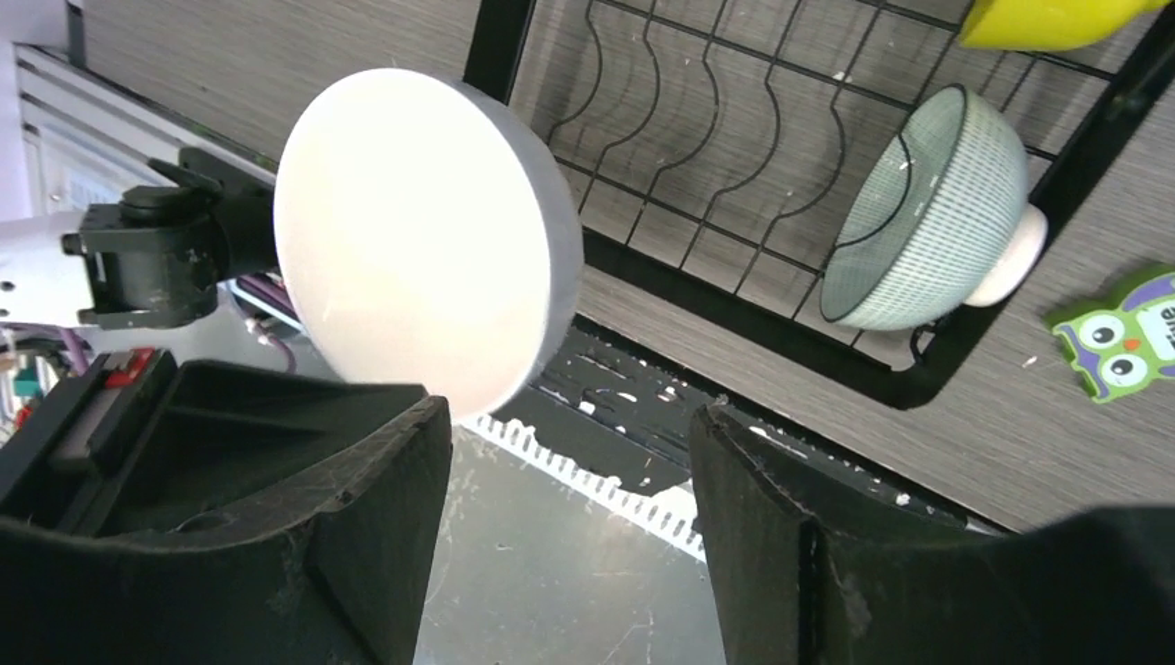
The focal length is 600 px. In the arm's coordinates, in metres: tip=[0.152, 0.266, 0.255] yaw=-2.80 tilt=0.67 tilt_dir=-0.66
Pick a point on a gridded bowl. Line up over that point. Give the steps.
Gridded bowl: at (931, 222)
Going straight down, the gripper lands at: (730, 250)
Gap right in the picture ≈ 0.089 m
Gap up in the picture ≈ 0.036 m
Picture right, in the arm's axes = (cos(yaw), sin(yaw)) = (cos(-2.80), sin(-2.80)) = (-0.942, -0.335)
Picture up, in the arm's axes = (-sin(yaw), cos(yaw)) = (0.335, -0.942)
Move = gap right × picture right + gap up × picture up = 0.089 × (-0.942, -0.335) + 0.036 × (0.335, -0.942) = (-0.072, -0.064) m
New position = tip + move = (0.152, 0.266) + (-0.072, -0.064) = (0.080, 0.202) m
Distance to move = √((-0.072)² + (-0.064)²) = 0.096 m
Already lined up (within 0.02 m)? 0.096 ≥ 0.02, so no
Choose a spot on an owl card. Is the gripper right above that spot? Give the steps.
Owl card: at (1120, 338)
Going straight down, the gripper lands at: (730, 250)
Gap right in the picture ≈ 0.192 m
Gap up in the picture ≈ -0.026 m
Picture right, in the arm's axes = (cos(yaw), sin(yaw)) = (cos(-2.80), sin(-2.80)) = (-0.942, -0.335)
Picture up, in the arm's axes = (-sin(yaw), cos(yaw)) = (0.335, -0.942)
Move = gap right × picture right + gap up × picture up = 0.192 × (-0.942, -0.335) + (-0.026) × (0.335, -0.942) = (-0.190, -0.040) m
New position = tip + move = (0.152, 0.266) + (-0.190, -0.040) = (-0.038, 0.226) m
Distance to move = √((-0.190)² + (-0.040)²) = 0.194 m
Lined up (within 0.02 m)? 0.194 ≥ 0.02, so no
